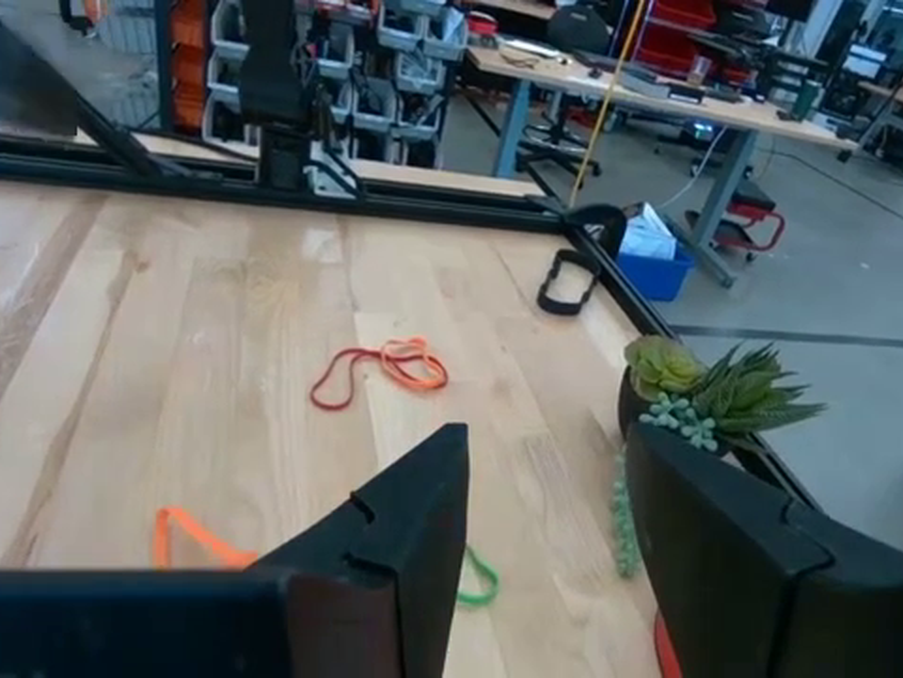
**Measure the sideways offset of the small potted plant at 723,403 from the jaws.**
153 mm right

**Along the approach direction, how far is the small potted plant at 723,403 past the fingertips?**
284 mm

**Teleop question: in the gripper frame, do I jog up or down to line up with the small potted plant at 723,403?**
down

